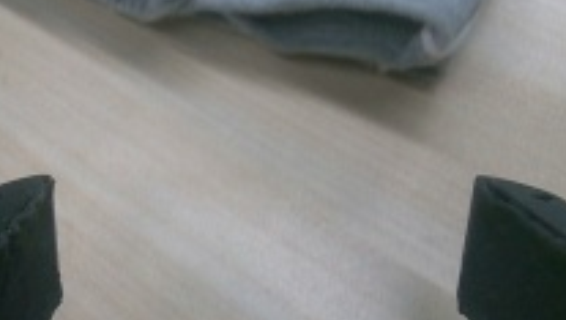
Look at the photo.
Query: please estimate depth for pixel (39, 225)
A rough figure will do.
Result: 8 centimetres
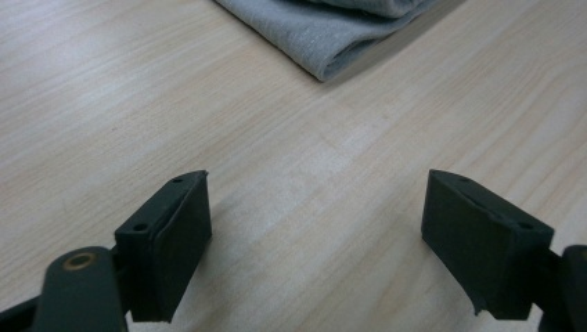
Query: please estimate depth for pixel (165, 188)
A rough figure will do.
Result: 8 centimetres
